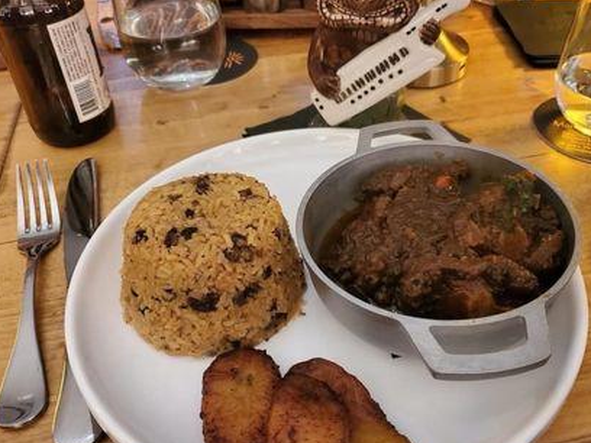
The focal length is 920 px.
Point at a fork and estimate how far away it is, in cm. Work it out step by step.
Location: (26, 348)
Edge pixels: (18, 426), (44, 159)
Apparent span = √((44 - 18)² + (426 - 159)²) = 268 px
Real span ≈ 15.5 cm
Depth = focal length · real span / apparent span = 920 · 15.5 / 268 = 53.2 cm
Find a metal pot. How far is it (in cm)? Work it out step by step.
Location: (433, 335)
Edge pixels: (344, 161), (532, 364)
Apparent span = √((532 - 344)² + (364 - 161)²) = 277 px
Real span ≈ 14.7 cm
Depth = focal length · real span / apparent span = 920 · 14.7 / 277 = 48.8 cm
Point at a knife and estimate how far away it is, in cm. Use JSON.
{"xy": [74, 243], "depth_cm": 59.9}
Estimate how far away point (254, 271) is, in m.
0.539
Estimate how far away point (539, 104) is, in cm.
74.4
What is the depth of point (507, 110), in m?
0.740
